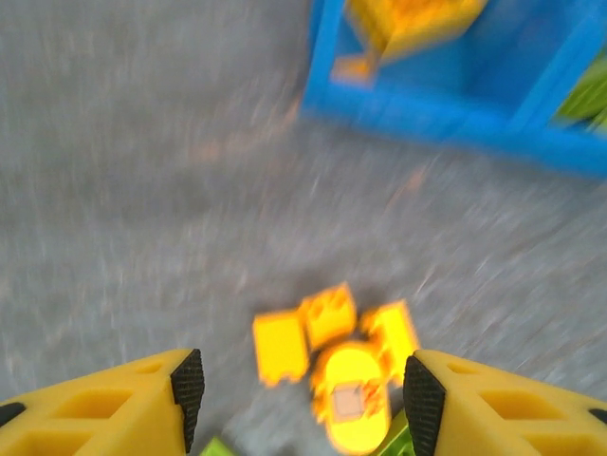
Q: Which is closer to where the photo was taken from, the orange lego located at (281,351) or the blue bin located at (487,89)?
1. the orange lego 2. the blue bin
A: 1
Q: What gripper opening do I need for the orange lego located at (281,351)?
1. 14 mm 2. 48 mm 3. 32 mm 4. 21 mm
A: 3
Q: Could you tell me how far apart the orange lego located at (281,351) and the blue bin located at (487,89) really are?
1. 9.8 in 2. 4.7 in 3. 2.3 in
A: 1
